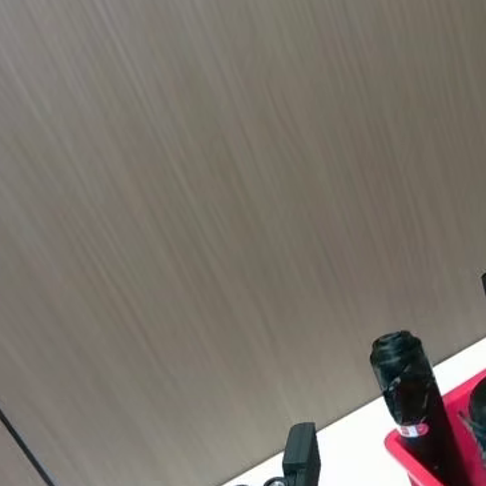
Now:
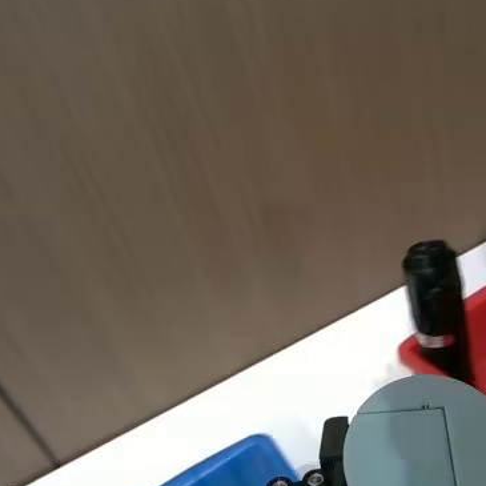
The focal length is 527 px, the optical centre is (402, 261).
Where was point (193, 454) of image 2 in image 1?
out of view
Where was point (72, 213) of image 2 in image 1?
[105, 323]
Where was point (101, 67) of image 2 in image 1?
[126, 199]
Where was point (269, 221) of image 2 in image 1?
[283, 317]
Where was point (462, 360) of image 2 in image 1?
[448, 447]
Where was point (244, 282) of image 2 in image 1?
[263, 375]
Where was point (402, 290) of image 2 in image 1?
hidden
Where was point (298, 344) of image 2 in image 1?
[321, 433]
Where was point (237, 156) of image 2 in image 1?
[248, 261]
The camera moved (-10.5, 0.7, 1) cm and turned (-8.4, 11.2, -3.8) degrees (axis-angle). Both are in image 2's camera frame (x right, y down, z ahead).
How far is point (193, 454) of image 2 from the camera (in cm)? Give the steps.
In image 1: out of view, so can't triangulate
Depth by eye: about 46.1 cm
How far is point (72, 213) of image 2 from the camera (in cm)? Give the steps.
In image 1: (105, 323)
Lens distortion: small
Corrected for the turn = (105, 323) rotated by (8.4, -11.2, 3.8) degrees = (-50, 222)
Shift in x = -50 - 72 = -122 px
Pixels from centre = -50 - 402 = -452 px
Depth = (focal length * move right - pixels from centre * move ahead) / shift = (527 * (-10.5) - (-452) * 1) / (-122) = (-5533.5 - (-452)) / (-122) = -5081.5 / (-122) = 41.7 cm
